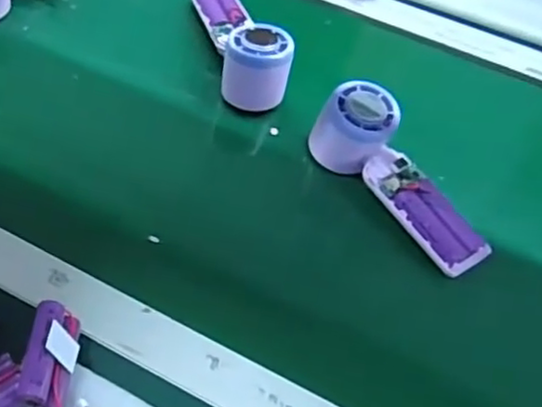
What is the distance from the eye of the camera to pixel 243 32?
22.36 inches

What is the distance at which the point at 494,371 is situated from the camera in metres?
0.676

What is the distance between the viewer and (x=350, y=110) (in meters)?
0.532

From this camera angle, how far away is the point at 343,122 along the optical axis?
1.734 ft

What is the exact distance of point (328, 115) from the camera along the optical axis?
537 millimetres

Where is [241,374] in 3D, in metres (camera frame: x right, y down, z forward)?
(-0.021, 0.113, 0.429)

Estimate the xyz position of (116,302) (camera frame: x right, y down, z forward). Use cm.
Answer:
(-10.9, 6.9, 44.1)

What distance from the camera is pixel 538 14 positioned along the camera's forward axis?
77.0cm

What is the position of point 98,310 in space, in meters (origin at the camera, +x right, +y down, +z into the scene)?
(-0.119, 0.074, 0.430)

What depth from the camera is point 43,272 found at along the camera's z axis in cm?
43.9

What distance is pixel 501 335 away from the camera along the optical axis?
2.223 feet

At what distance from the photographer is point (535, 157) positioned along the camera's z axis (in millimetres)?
833
